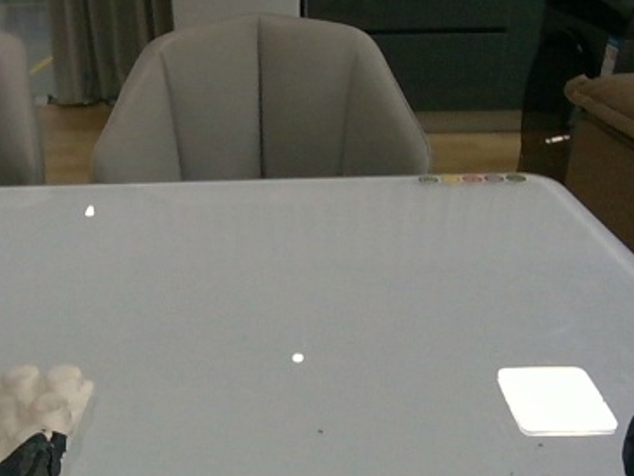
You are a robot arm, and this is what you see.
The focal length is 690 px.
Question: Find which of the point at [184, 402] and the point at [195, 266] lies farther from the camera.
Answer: The point at [195, 266] is further.

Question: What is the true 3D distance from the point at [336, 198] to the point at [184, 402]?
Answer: The distance is about 413mm.

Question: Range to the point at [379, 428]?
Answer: About 490mm.

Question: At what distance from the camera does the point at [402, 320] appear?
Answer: Approximately 617mm.

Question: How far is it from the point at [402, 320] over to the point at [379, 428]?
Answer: About 145mm.

